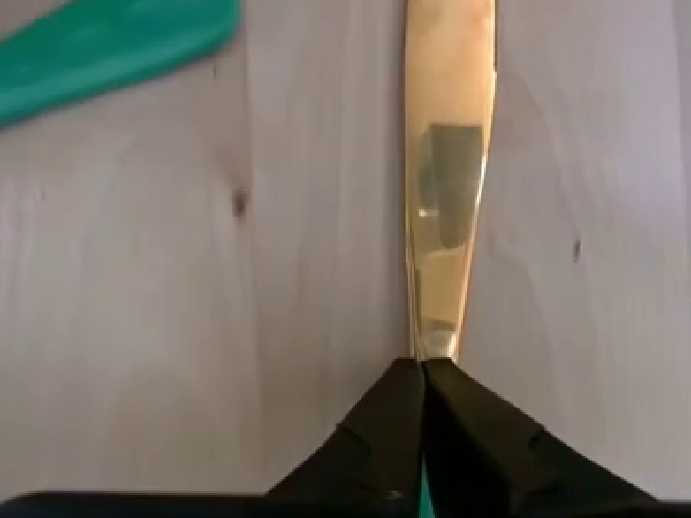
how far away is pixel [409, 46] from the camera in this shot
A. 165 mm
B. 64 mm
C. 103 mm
C
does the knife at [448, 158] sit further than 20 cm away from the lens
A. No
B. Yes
A
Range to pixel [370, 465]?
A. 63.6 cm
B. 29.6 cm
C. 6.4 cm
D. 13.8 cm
C
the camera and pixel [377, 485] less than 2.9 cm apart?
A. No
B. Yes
A
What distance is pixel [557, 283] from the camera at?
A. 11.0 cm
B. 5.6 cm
A
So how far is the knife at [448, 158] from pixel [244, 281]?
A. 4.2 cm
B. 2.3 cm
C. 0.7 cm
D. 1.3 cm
A
